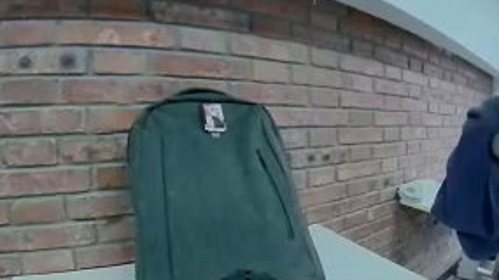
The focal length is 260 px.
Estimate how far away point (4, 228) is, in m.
0.41
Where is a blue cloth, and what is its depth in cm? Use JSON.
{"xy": [480, 200], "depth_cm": 19.1}
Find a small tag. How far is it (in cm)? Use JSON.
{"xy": [212, 112], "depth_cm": 50.8}
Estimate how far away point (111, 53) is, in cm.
47.8
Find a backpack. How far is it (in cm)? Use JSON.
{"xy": [216, 205], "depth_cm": 37.7}
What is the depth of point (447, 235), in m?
1.31
